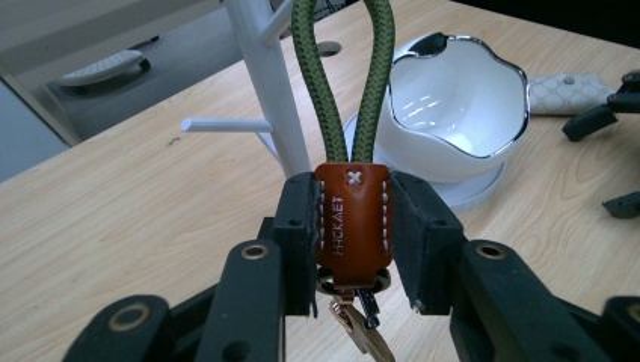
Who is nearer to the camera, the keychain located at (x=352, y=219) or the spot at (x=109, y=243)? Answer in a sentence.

Of the keychain located at (x=352, y=219) and the spot at (x=109, y=243), the one in front from the camera's view is the keychain located at (x=352, y=219).

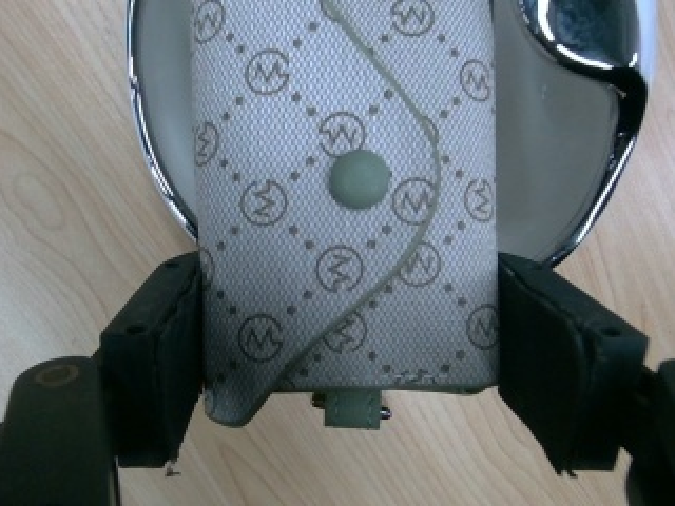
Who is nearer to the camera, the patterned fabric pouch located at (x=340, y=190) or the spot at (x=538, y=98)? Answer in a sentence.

Of the patterned fabric pouch located at (x=340, y=190) and the spot at (x=538, y=98), the one in front from the camera's view is the patterned fabric pouch located at (x=340, y=190).

